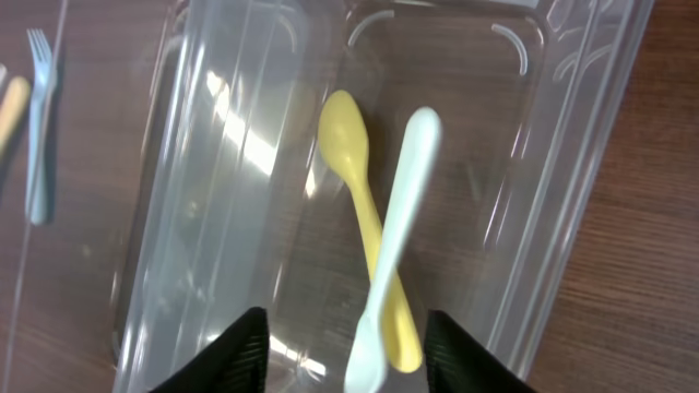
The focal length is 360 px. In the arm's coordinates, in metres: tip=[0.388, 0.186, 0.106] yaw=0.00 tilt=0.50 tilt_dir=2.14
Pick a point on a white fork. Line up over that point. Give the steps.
White fork: at (42, 91)
Where the gripper would land: (403, 253)
Error right in the picture ≈ -0.302 m
Error up in the picture ≈ 0.119 m
Picture right, in the arm's axes = (cos(yaw), sin(yaw)) = (cos(0.00), sin(0.00)) = (1.000, 0.000)
Picture up, in the arm's axes = (-sin(yaw), cos(yaw)) = (0.000, 1.000)
Move = error right × picture right + error up × picture up = -0.302 × (1.000, 0.000) + 0.119 × (0.000, 1.000) = (-0.302, 0.119) m
New position = tip + move = (0.388, 0.186) + (-0.302, 0.119) = (0.086, 0.305) m
Length of the move = √((-0.302)² + 0.119²) = 0.325 m
Lined up before moving (within 0.02 m)? 0.325 ≥ 0.02, so no
